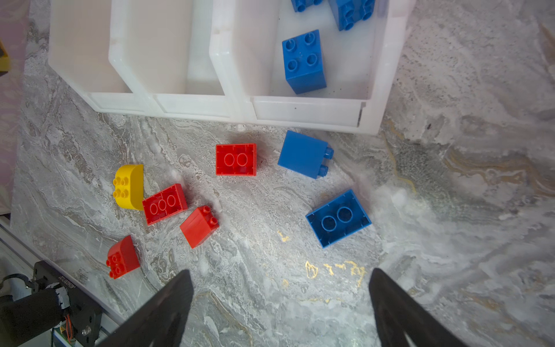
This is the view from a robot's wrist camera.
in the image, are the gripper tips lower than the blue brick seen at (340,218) Yes.
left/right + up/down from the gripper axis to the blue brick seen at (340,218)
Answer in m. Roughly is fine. 0.06 right / 0.03 down
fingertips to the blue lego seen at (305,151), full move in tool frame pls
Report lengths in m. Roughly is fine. 0.03 right / 0.02 up / 0.10 forward
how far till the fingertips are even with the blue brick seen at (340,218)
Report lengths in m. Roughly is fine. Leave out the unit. 0.07
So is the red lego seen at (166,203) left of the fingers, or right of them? left
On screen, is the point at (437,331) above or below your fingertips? Below.
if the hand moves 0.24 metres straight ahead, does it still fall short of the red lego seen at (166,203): No.
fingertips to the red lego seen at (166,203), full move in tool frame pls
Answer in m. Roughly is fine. 0.14 left / 0.06 down / 0.14 forward
